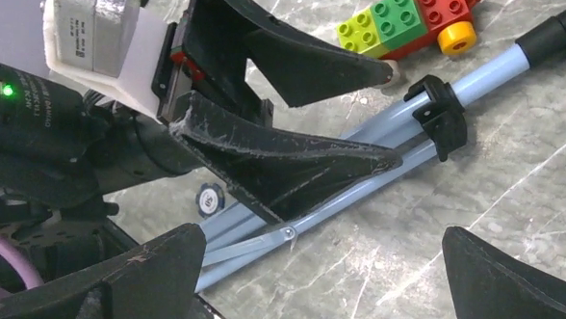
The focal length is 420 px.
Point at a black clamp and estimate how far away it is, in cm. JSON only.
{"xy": [441, 119], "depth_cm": 29.0}
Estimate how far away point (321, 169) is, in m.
0.233
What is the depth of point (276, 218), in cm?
24.5
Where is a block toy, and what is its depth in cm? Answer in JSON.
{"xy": [409, 20], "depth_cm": 29.8}
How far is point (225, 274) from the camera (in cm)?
40.4
